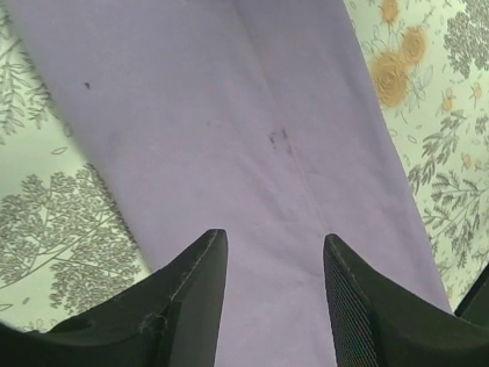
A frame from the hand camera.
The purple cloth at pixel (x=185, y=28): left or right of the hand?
left
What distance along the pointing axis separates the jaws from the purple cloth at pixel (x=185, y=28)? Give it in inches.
7 in
